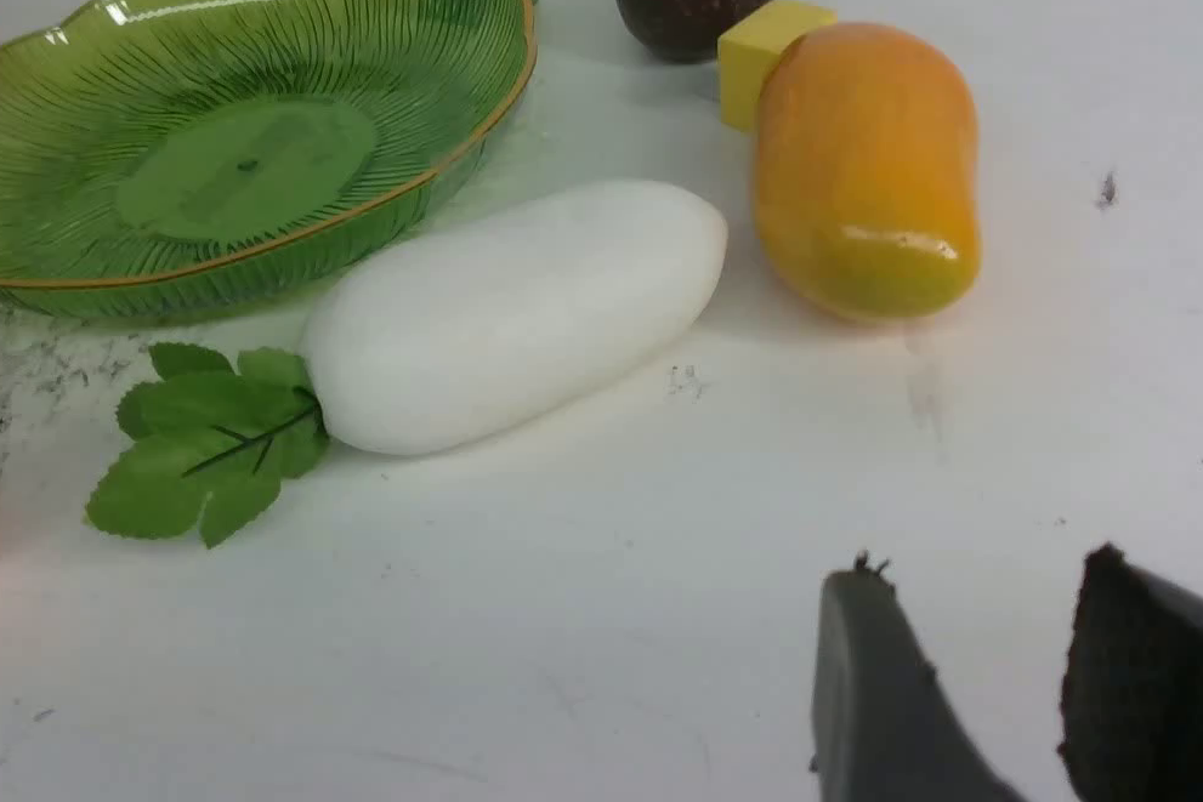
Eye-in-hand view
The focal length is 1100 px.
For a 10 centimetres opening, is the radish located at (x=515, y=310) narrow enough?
yes

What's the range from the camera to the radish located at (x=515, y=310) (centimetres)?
It's about 28 centimetres away.

